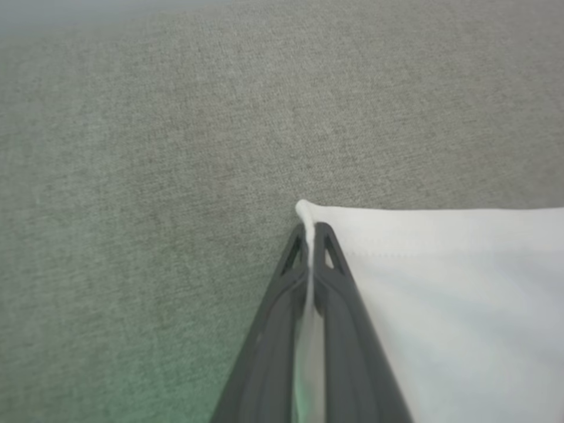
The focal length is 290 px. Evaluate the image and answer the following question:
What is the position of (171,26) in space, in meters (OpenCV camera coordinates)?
(-0.052, -0.088, 0.142)

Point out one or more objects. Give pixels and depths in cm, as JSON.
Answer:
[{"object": "white sleeve", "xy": [490, 294], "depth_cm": 10.0}]

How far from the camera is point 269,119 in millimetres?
122

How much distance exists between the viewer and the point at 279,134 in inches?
4.69

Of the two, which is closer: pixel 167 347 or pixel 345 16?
pixel 167 347

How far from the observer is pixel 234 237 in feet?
0.339

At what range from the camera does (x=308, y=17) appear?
149mm

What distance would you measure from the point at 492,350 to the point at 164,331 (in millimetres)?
114

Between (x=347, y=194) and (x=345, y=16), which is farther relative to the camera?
(x=345, y=16)

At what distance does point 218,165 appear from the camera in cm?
11.3

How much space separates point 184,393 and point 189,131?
93 millimetres

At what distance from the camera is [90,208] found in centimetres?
10.5

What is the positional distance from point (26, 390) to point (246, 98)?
0.415ft

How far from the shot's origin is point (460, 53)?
14.4cm

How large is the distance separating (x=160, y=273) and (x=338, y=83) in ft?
0.359

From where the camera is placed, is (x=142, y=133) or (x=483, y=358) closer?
(x=483, y=358)

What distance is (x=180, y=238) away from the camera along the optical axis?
4.02 inches

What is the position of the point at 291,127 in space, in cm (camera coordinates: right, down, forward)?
(0.4, -3.5, 12.1)
